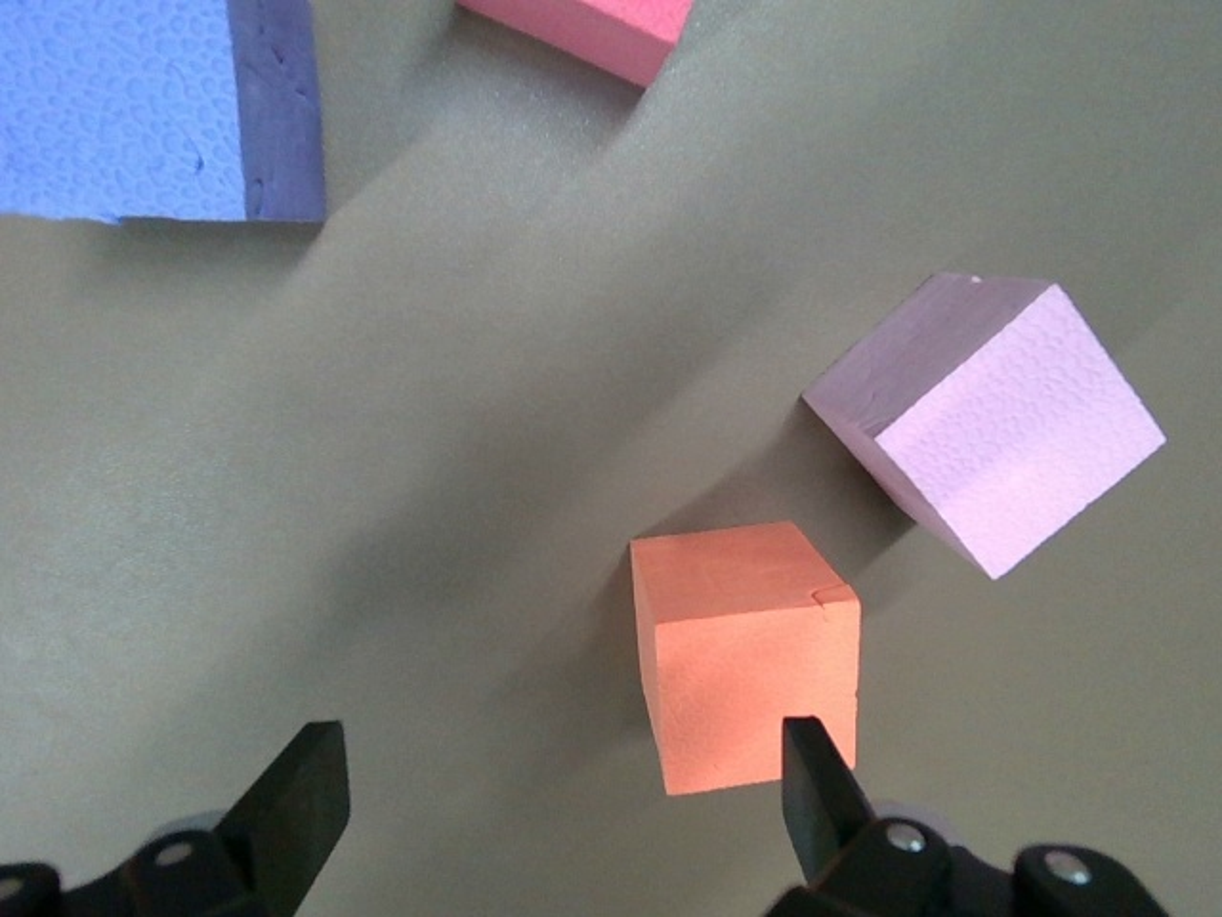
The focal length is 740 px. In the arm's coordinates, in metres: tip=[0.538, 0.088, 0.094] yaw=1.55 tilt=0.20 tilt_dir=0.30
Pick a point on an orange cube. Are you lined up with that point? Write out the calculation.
Orange cube: at (749, 650)
Where the gripper would land: (563, 547)
Error right in the image ≈ 0.052 m
Error up in the image ≈ -0.008 m
Image right, in the arm's axes = (cos(yaw), sin(yaw)) = (cos(1.55), sin(1.55)) = (0.021, 1.000)
Image up, in the arm's axes = (-sin(yaw), cos(yaw)) = (-1.000, 0.021)
Move = error right * image right + error up * image up = 0.052 * (0.021, 1.000) + (-0.008) * (-1.000, 0.021) = (0.009, 0.052) m
Goal = tip + move = (0.538, 0.088) + (0.009, 0.052) = (0.547, 0.140) m
Length of the move = sqrt(0.009^2 + 0.052^2) = 0.053 m
Lined up (within 0.02 m)? 0.053 >= 0.02, so no
